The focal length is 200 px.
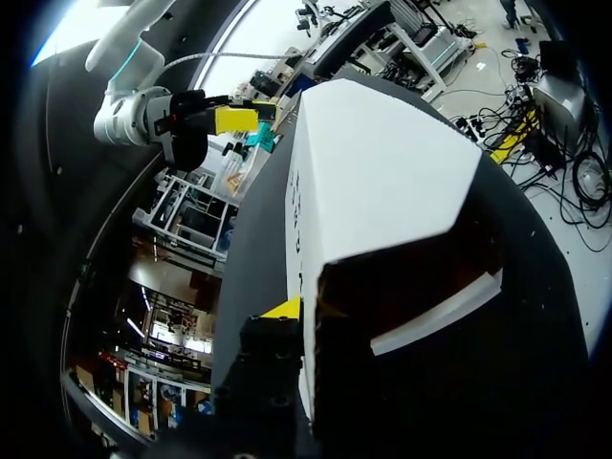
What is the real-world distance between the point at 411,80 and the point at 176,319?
268.26 inches

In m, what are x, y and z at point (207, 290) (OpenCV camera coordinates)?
(-2.577, 1.669, 4.531)

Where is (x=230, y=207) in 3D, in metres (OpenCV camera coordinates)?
(-1.516, -0.359, 3.787)

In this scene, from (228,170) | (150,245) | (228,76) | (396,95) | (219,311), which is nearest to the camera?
(396,95)

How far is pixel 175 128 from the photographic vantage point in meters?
0.173

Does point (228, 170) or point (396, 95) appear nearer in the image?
point (396, 95)

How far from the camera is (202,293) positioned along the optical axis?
4488mm

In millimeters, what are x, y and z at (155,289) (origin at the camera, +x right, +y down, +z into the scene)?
(-3963, 1672, 3964)

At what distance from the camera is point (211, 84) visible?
12.304ft

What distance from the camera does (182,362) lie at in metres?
2.034

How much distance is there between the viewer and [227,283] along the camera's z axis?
521mm

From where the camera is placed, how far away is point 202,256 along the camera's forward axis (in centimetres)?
280.0

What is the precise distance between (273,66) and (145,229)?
4.246 metres

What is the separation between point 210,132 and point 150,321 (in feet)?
21.104

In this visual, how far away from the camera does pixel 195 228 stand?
3072 millimetres

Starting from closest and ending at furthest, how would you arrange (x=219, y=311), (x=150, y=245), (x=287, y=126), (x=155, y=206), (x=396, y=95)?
(x=396, y=95), (x=219, y=311), (x=287, y=126), (x=150, y=245), (x=155, y=206)

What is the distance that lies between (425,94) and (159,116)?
1.623m

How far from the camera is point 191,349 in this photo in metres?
4.133

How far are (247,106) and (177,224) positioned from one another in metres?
3.383

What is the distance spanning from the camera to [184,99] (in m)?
0.176

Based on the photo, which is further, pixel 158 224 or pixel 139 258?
pixel 139 258

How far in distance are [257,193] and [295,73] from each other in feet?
13.164

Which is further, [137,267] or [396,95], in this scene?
[137,267]
